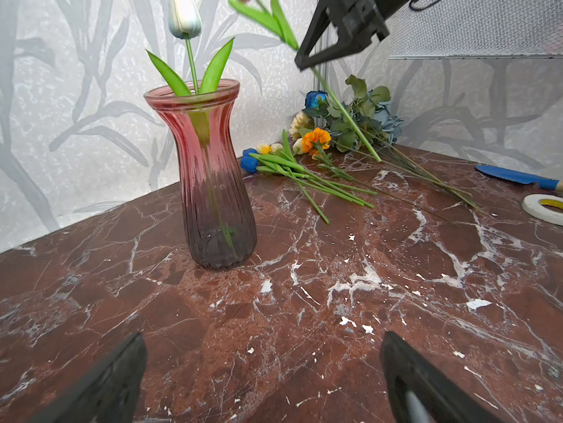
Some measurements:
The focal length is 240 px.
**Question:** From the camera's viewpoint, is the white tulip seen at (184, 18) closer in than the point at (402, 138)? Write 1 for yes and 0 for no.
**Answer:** 1

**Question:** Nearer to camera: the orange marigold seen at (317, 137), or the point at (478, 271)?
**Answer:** the point at (478, 271)

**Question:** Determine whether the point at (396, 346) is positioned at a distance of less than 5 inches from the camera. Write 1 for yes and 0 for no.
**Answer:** 1

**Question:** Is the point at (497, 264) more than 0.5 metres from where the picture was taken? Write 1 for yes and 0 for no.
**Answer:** 0

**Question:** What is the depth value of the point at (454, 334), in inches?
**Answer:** roughly 10.3 inches

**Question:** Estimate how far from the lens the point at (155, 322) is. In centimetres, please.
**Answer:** roughly 27.3 centimetres

